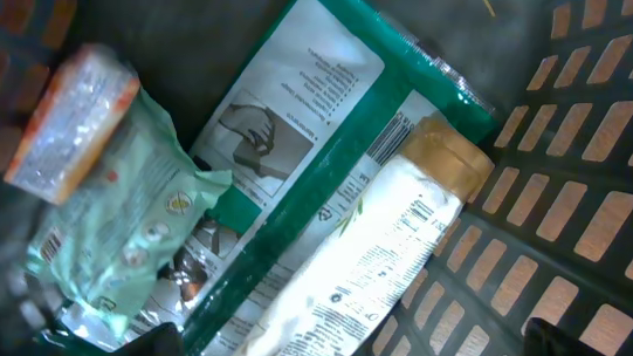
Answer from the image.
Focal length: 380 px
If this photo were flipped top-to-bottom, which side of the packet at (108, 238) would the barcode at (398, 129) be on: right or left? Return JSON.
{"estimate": "right"}

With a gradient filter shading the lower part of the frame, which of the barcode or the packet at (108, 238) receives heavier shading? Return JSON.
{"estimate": "the packet"}

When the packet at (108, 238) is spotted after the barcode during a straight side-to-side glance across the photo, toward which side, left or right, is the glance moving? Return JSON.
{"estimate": "left"}

